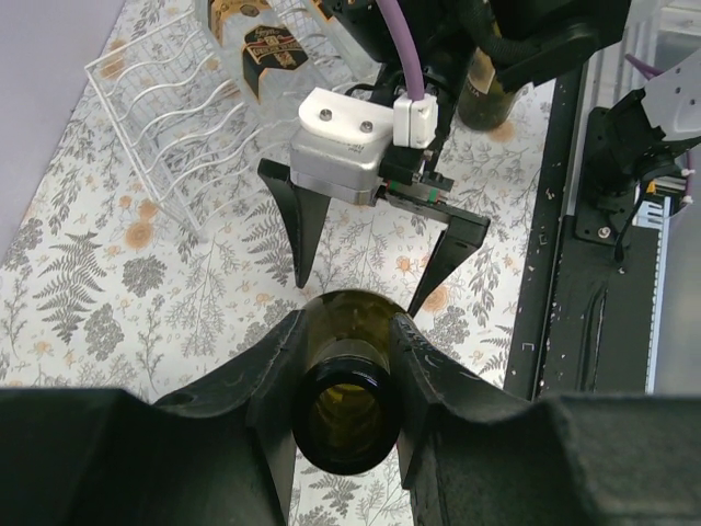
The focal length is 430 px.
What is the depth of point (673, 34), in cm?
62.9
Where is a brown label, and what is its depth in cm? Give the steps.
Pixel: (271, 48)
Edge pixels: (243, 72), (292, 35)
Apparent size = sqrt((292 - 243)**2 + (72 - 35)**2) = 61 px
Actual size ~ 6.5 cm
Distance = focal length * actual size / apparent size = 430 * 6.5 / 61 = 45.8 cm
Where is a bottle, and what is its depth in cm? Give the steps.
Pixel: (346, 413)
Edge pixels: (301, 381), (391, 383)
Apparent size = sqrt((391 - 301)**2 + (383 - 381)**2) = 90 px
Actual size ~ 2.4 cm
Distance = focal length * actual size / apparent size = 430 * 2.4 / 90 = 11.5 cm
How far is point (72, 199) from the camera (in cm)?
61.8
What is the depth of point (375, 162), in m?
0.186
